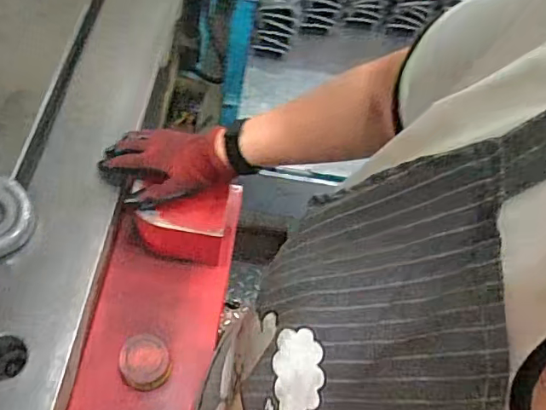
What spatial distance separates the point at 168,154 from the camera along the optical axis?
22.72 inches

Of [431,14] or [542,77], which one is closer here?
[542,77]

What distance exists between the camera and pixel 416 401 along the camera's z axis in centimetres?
21.3

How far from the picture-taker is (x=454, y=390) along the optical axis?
20.4 centimetres

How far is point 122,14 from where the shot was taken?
816 millimetres

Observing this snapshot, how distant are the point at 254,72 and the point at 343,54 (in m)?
0.26

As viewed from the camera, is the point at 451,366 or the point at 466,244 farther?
the point at 466,244

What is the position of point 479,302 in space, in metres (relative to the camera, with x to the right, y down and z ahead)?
(0.081, 0.040, 0.216)

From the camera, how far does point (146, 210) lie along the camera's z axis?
57.3 centimetres

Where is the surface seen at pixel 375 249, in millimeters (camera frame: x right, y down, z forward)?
(48, 23, 257)

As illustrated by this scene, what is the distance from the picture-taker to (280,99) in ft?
4.27

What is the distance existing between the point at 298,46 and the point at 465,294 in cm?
124.0

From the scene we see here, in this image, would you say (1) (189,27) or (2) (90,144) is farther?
(1) (189,27)

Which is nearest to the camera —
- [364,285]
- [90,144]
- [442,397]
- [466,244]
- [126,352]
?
[442,397]

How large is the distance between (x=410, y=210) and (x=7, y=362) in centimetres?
44.7

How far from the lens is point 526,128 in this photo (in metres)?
0.23

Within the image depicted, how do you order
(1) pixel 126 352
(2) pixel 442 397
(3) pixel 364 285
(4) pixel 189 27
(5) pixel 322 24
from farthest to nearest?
(5) pixel 322 24, (4) pixel 189 27, (1) pixel 126 352, (3) pixel 364 285, (2) pixel 442 397

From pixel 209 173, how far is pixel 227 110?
0.47m

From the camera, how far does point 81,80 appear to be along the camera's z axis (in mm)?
700

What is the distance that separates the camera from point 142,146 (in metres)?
0.60

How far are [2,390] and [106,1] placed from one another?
632 millimetres

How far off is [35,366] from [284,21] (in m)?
1.09

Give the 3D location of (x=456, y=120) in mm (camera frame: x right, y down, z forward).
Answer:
(83, -38, 256)
